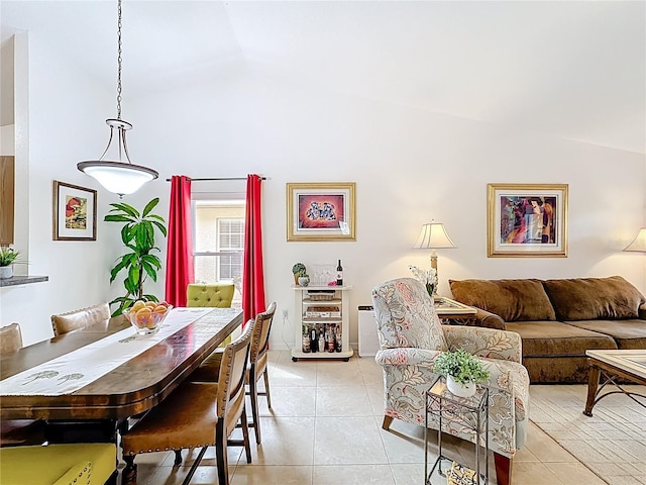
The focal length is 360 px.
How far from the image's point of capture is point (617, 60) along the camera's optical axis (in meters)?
2.82

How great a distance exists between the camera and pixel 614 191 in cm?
438

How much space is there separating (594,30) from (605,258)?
116 inches

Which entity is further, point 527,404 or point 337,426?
point 337,426

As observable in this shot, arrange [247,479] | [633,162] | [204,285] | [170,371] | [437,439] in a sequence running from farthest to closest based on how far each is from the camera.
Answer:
1. [633,162]
2. [204,285]
3. [437,439]
4. [247,479]
5. [170,371]

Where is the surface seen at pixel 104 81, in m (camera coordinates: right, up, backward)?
(-2.42, 1.79, -3.97)

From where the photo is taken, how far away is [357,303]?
443 cm

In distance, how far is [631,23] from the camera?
96.2 inches

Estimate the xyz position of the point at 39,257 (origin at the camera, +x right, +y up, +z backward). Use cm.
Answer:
(-251, -13, -317)

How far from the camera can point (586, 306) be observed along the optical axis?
3826mm

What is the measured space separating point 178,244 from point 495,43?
372 cm

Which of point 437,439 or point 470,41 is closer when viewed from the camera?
point 437,439

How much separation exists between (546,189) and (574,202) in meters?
0.39

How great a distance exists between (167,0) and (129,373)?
2890 millimetres

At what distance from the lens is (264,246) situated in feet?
14.4

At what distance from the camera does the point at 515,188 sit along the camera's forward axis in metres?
4.38

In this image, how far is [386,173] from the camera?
14.4 feet

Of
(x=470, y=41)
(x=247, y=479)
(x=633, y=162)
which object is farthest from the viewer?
(x=633, y=162)

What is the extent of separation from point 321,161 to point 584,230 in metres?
3.34

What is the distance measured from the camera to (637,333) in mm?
3268

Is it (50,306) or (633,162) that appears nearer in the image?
(50,306)

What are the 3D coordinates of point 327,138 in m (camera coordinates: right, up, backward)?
(0.06, 1.26, -4.37)

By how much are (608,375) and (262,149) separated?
13.0 feet
